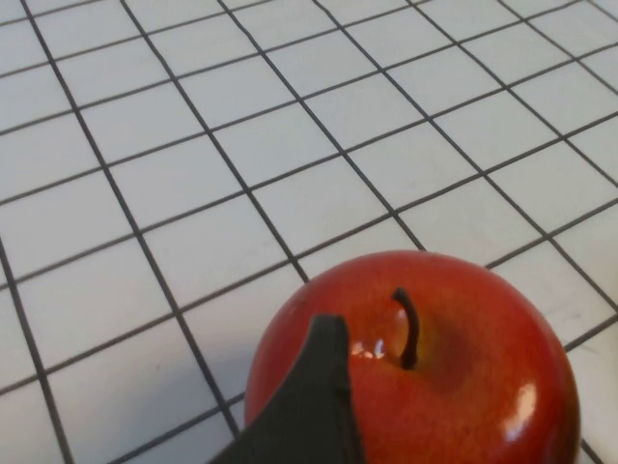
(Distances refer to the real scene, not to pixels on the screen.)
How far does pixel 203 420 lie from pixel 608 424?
140 mm

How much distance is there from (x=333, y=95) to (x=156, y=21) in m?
0.116

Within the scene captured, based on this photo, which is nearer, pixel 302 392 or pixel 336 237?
pixel 302 392

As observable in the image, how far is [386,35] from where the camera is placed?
1.137 ft

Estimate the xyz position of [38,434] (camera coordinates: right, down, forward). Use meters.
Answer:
(-0.086, 0.061, 0.190)

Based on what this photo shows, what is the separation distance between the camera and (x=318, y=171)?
0.277 m

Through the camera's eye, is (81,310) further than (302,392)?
Yes

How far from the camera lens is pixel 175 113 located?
0.296 m

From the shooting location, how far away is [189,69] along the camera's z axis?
0.318 metres

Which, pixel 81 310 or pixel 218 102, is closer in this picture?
pixel 81 310

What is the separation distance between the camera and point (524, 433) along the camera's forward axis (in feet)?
0.399

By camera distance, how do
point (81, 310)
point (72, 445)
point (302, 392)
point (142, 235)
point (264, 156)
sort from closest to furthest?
point (302, 392) < point (72, 445) < point (81, 310) < point (142, 235) < point (264, 156)

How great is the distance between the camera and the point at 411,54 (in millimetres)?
335

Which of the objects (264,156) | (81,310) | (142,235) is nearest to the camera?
(81,310)

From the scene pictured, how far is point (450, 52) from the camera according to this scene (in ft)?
1.109

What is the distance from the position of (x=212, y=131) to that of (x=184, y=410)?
0.145 m

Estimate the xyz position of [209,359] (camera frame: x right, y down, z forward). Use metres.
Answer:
(-0.035, 0.041, 0.210)

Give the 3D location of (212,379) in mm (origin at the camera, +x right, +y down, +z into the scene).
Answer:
(-32, 47, 205)

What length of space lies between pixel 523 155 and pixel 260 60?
0.150m

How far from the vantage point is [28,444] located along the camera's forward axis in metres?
0.189

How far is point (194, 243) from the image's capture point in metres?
0.243

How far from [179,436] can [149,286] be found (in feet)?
0.201

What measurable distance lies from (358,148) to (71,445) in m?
0.179
